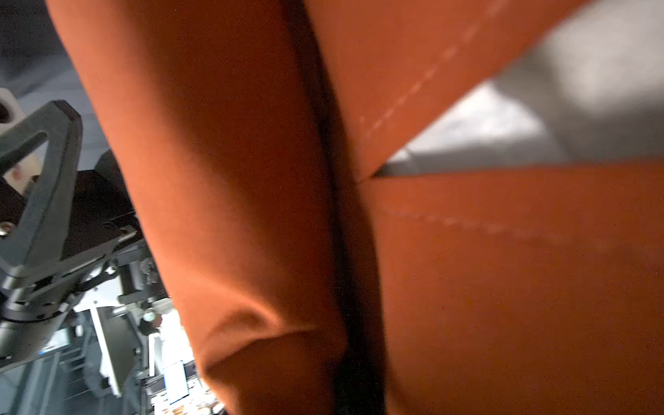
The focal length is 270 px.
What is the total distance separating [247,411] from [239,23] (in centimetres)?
7.9

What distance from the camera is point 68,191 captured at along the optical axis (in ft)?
0.406

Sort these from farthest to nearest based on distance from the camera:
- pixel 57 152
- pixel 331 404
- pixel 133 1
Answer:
pixel 57 152, pixel 331 404, pixel 133 1

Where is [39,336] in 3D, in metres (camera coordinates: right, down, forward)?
(-0.226, 0.094, 0.185)

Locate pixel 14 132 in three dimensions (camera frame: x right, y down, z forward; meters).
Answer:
(-0.159, -0.035, 0.116)

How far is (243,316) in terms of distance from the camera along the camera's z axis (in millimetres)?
71

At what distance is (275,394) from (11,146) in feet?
0.552

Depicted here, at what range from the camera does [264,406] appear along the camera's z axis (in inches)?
2.73

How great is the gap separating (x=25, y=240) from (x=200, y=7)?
5.89 inches

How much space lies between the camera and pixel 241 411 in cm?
6.2

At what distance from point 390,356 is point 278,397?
3.1 cm

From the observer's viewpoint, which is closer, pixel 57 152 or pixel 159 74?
pixel 159 74

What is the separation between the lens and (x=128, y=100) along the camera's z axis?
1.88 inches

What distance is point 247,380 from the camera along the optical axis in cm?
6.8

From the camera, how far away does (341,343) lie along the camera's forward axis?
0.080 metres

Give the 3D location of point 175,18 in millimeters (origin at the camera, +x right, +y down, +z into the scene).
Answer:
(-28, -31, 45)

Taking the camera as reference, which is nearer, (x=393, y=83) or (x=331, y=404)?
(x=393, y=83)

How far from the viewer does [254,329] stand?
7.1cm

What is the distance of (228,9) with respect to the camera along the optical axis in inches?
1.87

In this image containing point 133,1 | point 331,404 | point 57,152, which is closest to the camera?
point 133,1

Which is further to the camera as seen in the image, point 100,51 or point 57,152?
point 57,152

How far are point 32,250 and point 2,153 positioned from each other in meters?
0.048

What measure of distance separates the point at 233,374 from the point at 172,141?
60mm
